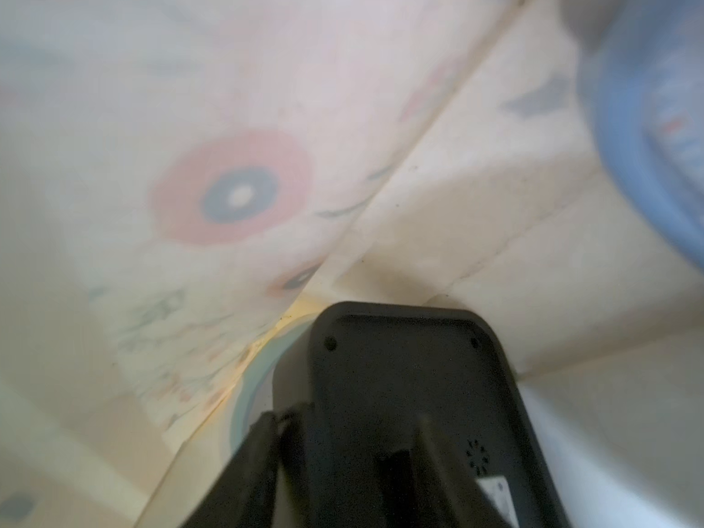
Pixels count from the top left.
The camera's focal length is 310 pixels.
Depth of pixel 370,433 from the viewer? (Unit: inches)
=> About 3.4 inches
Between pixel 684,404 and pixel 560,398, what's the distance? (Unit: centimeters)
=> About 3.7 centimeters
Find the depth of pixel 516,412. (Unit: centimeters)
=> About 12.2 centimeters
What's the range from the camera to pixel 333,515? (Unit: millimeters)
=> About 72 millimeters
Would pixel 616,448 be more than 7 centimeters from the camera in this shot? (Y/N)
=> Y
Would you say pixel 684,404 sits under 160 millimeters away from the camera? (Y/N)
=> Y
